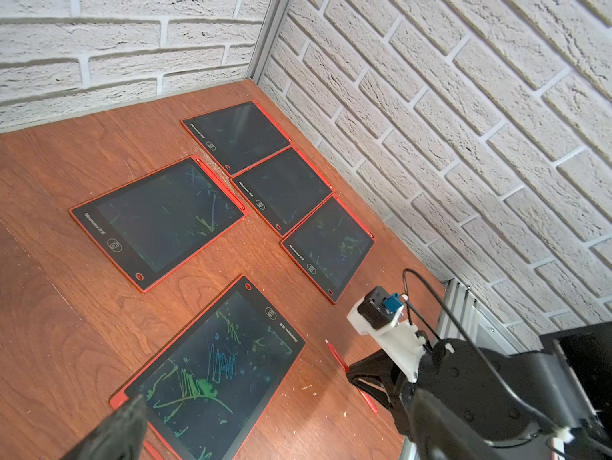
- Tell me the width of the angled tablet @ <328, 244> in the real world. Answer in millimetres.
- Approx. 137 millimetres.
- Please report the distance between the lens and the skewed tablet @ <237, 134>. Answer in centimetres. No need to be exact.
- Approx. 56 centimetres.
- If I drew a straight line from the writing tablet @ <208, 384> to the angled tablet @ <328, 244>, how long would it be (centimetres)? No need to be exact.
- Approx. 32 centimetres.
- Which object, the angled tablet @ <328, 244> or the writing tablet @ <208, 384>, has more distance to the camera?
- The angled tablet.
